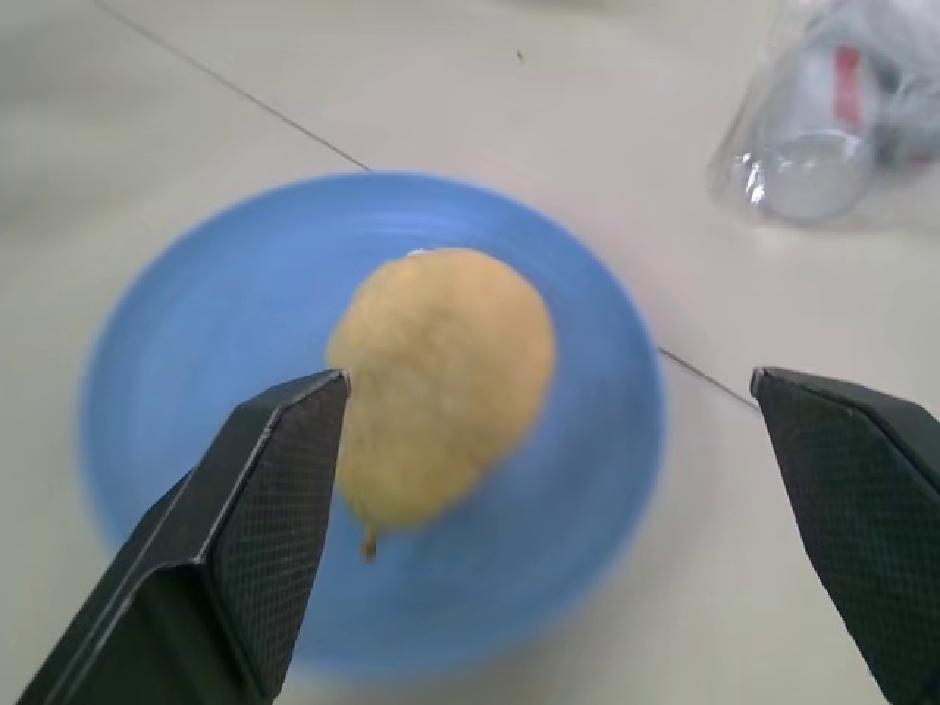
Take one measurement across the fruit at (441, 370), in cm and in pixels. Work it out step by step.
Actual span ~ 7.9 cm
Opposite edges: (431, 251), (453, 502)
Span in pixels = sqrt((453 - 431)**2 + (502 - 251)**2) = 252 px
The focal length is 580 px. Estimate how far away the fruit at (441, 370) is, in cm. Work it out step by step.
Depth = focal length * actual span / span in pixels = 580 * 7.9 / 252 = 18.2 cm
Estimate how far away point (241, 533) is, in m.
0.063
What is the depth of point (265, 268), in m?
0.236
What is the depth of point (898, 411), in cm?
7.3
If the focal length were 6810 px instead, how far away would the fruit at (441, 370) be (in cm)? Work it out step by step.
Depth = focal length * actual span / span in pixels = 6810 * 7.9 / 252 = 213.5 cm
